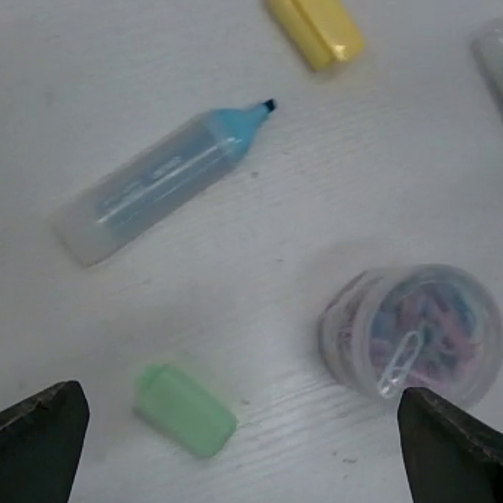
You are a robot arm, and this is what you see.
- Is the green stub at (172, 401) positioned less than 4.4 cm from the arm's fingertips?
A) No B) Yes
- A
